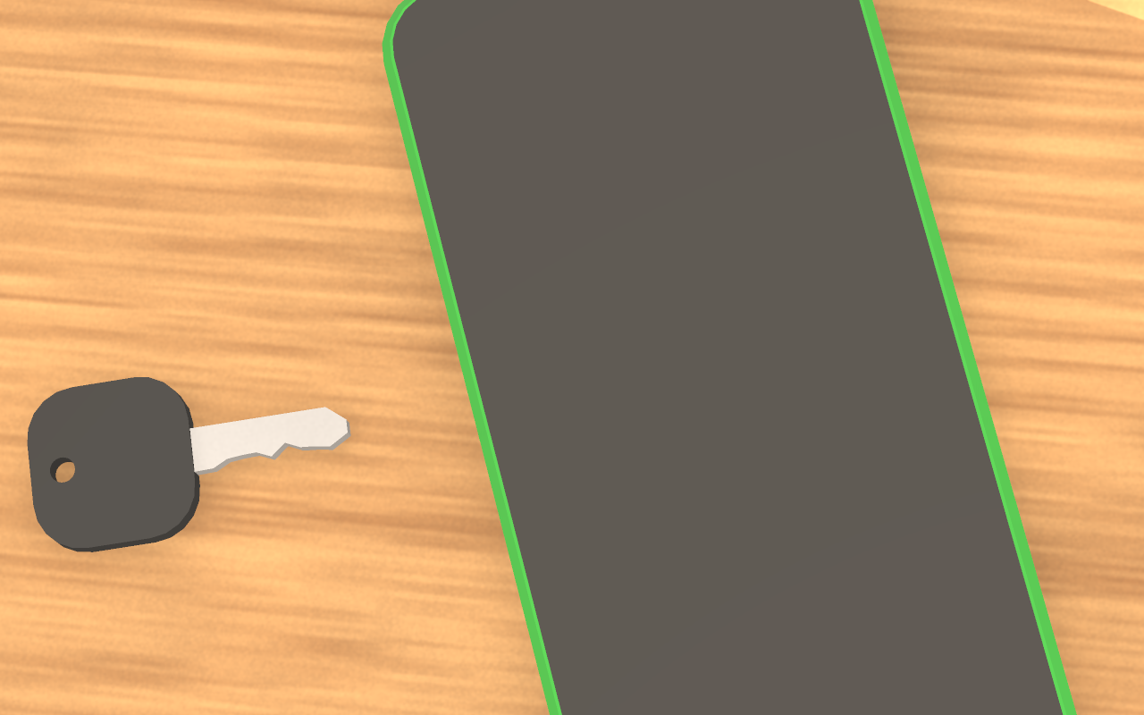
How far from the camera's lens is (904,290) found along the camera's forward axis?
678 mm

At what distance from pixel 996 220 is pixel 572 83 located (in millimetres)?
69

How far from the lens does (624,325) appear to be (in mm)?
683

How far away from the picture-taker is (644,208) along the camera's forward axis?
2.255ft

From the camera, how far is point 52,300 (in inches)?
27.80

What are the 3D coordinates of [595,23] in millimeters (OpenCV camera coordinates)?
(4, -52, 695)

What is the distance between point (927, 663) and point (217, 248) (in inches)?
5.18

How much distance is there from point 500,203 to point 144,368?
63 mm

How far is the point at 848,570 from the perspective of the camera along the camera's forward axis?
0.670 metres

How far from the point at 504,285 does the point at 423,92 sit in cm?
3.4

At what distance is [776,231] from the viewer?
68.3 centimetres

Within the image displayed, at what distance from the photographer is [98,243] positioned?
707mm

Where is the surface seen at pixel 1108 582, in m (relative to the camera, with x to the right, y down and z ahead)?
(0.081, 0.034, 0.672)

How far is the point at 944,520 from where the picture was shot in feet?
2.197

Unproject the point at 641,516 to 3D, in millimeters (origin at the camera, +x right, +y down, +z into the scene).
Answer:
(11, 24, 676)

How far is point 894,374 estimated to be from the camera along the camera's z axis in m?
0.676

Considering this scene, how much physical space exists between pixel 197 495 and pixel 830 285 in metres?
0.104

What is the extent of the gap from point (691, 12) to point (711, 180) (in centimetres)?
2.7
